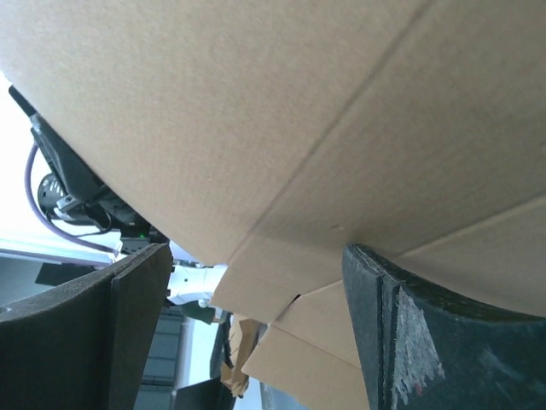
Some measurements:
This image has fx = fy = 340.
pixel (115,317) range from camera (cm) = 10.3
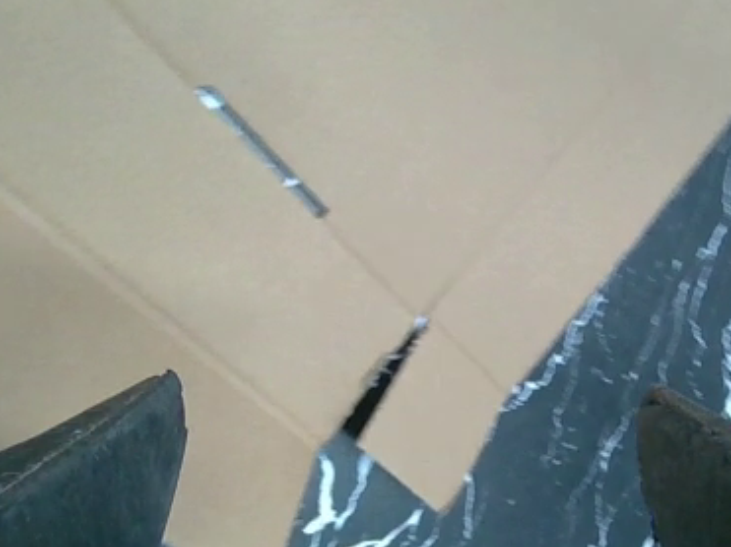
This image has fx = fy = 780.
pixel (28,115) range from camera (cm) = 22.4
